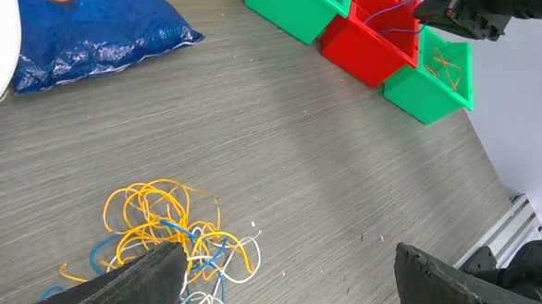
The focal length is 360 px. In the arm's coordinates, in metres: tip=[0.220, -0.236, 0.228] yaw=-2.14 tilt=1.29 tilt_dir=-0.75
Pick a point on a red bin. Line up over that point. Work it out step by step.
Red bin: at (371, 52)
Where the gripper would land: (167, 300)
Offset right in the image ≈ 0.212 m
Offset up in the image ≈ 0.328 m
Image right, in the arm's axes = (cos(yaw), sin(yaw)) = (cos(-2.14), sin(-2.14)) = (-0.539, -0.842)
Image up, in the arm's axes = (-sin(yaw), cos(yaw)) = (0.842, -0.539)
Move = offset right × image right + offset up × image up = 0.212 × (-0.539, -0.842) + 0.328 × (0.842, -0.539) = (0.162, -0.355) m
Target = tip + move = (0.220, -0.236) + (0.162, -0.355) = (0.382, -0.591) m
Length of the move = √(0.162² + (-0.355)²) = 0.390 m
Already lined up (within 0.02 m)? 0.390 ≥ 0.02, so no
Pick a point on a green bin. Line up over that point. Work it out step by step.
Green bin: at (301, 7)
Where the gripper would land: (167, 300)
Offset right in the image ≈ 0.104 m
Offset up in the image ≈ 0.349 m
Image right, in the arm's axes = (cos(yaw), sin(yaw)) = (cos(-2.14), sin(-2.14)) = (-0.539, -0.842)
Image up, in the arm's axes = (-sin(yaw), cos(yaw)) = (0.842, -0.539)
Move = offset right × image right + offset up × image up = 0.104 × (-0.539, -0.842) + 0.349 × (0.842, -0.539) = (0.238, -0.276) m
Target = tip + move = (0.220, -0.236) + (0.238, -0.276) = (0.458, -0.512) m
Length of the move = √(0.238² + (-0.276)²) = 0.364 m
Already lined up (within 0.02 m)? 0.364 ≥ 0.02, so no
